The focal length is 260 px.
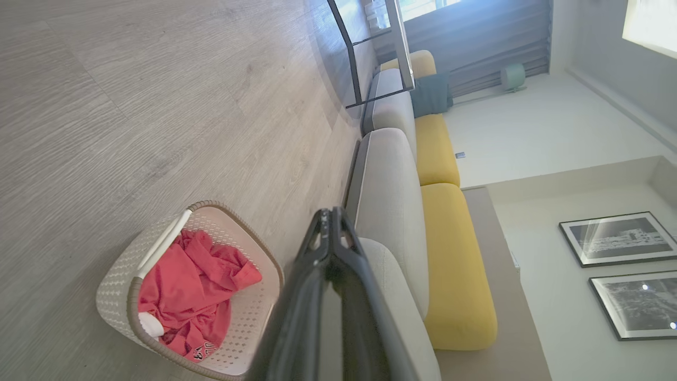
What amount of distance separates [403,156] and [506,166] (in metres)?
1.644

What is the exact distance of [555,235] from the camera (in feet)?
7.159

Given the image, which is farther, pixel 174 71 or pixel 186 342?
pixel 174 71

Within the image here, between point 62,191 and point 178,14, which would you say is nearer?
point 62,191

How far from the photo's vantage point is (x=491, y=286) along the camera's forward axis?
1.692 metres

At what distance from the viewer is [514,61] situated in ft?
11.739

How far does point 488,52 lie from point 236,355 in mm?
4453

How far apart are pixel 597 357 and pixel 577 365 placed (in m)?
0.131

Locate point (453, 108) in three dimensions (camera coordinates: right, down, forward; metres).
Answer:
(1.771, -1.110, 3.904)

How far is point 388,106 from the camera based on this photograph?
2.084 metres

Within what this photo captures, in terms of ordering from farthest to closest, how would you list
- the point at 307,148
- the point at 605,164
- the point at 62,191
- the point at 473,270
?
the point at 605,164, the point at 473,270, the point at 307,148, the point at 62,191

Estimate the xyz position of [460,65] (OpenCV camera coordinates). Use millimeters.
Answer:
(1827, -1710, 3766)

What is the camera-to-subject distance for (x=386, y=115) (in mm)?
2027

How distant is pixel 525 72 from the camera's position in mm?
3627

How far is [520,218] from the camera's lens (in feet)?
7.973

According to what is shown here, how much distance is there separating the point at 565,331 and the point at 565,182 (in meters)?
1.349

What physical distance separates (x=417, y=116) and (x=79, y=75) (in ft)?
10.508

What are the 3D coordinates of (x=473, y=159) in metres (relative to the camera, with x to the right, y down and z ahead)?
(1.508, -0.243, 2.832)

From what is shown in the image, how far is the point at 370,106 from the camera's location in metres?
2.248

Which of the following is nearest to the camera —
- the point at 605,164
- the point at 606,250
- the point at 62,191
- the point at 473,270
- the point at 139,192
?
the point at 62,191

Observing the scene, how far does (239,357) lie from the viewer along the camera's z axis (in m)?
0.471

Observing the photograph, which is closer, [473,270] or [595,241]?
[473,270]

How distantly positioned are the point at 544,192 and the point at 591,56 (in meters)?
2.157
